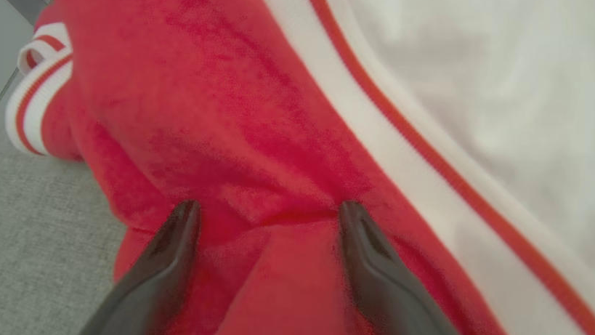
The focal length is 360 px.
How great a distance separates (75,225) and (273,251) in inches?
3.01

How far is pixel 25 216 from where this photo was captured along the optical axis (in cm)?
12.3

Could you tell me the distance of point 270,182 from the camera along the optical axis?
101 mm

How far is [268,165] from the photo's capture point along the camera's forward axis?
0.101m

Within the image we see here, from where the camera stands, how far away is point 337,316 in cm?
8.7

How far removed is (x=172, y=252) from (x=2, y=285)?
0.085m

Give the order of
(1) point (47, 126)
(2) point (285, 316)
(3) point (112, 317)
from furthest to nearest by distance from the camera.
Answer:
(1) point (47, 126), (2) point (285, 316), (3) point (112, 317)

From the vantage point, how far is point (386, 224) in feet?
0.332

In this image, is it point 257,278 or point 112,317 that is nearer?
point 112,317

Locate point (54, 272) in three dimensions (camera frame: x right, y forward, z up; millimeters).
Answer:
(-83, 111, -36)

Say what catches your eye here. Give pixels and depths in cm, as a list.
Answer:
- garment [245,110]: 10.0 cm

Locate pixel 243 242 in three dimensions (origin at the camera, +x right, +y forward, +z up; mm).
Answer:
(-15, 101, -22)

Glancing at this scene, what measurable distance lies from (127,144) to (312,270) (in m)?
0.064

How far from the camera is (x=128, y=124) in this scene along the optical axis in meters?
0.096

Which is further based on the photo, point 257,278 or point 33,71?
point 33,71

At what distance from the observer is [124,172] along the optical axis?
0.346ft

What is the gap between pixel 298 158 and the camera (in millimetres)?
103

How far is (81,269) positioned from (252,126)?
0.250 feet
